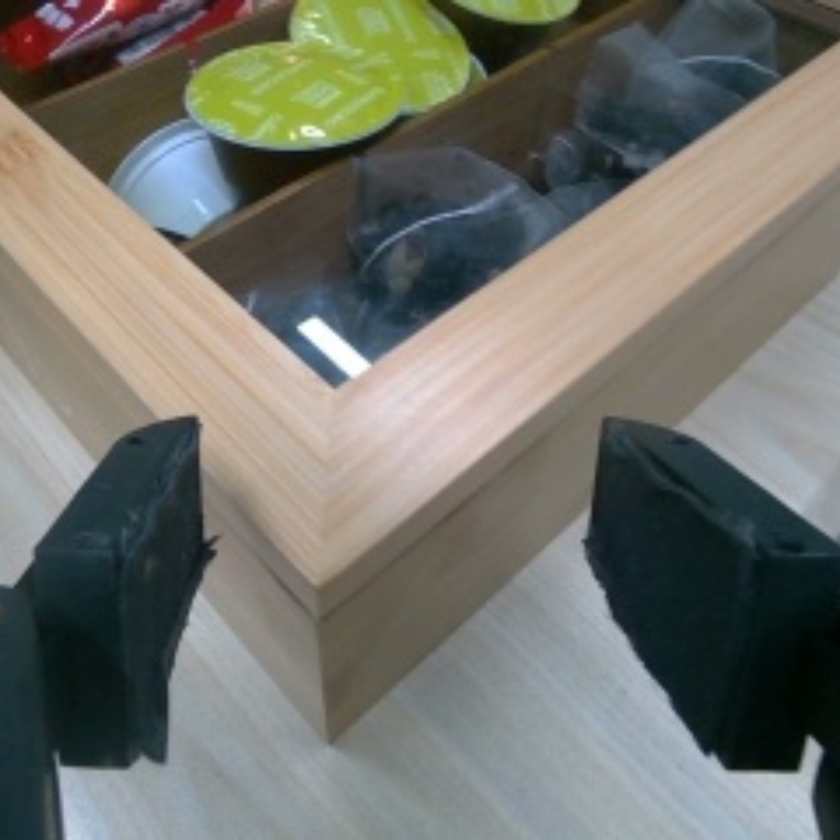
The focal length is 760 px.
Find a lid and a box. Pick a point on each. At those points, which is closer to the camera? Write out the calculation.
Lid: pixel (288, 96), depth ≈ 17.7 cm
Box: pixel (397, 481), depth ≈ 11.1 cm
Depths: 11.1 < 17.7
Answer: box
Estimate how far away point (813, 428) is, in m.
0.220
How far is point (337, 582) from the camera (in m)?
0.104
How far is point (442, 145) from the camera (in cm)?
19.2
